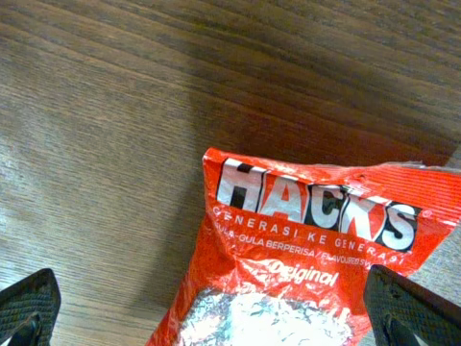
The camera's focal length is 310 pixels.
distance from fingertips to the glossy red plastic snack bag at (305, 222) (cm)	5
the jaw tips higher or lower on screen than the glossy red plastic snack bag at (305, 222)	lower
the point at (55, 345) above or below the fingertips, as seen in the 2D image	below
